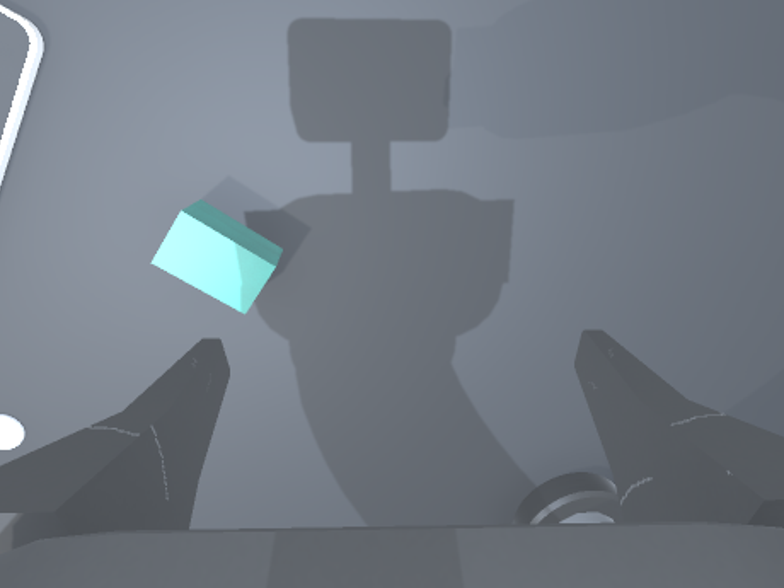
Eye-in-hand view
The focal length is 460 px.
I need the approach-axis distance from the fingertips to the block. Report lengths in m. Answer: 0.119
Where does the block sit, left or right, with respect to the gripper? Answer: left
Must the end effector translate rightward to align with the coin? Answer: no
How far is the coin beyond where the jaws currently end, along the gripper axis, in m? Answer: 0.107
